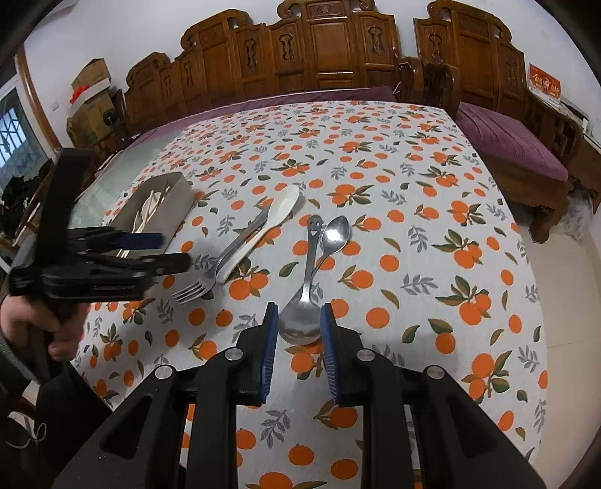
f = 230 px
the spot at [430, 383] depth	6 cm
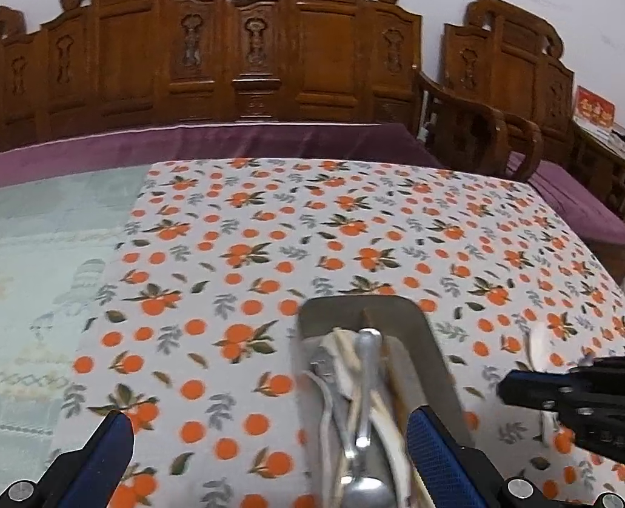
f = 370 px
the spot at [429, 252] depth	51 cm
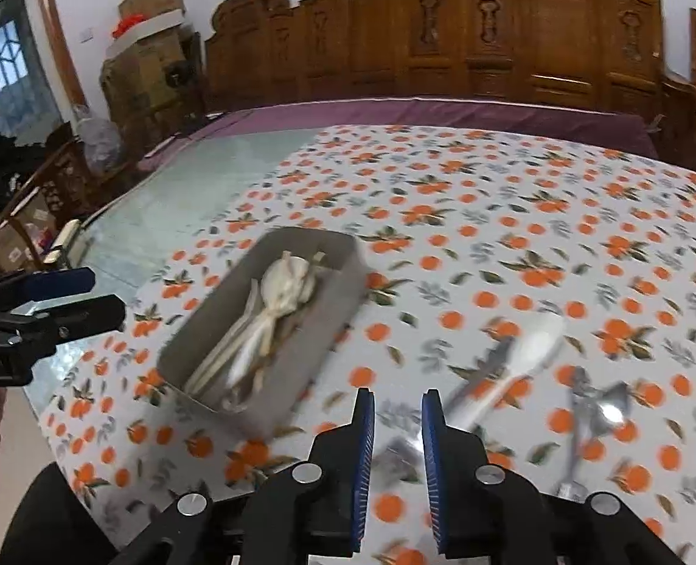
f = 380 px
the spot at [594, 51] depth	84 cm
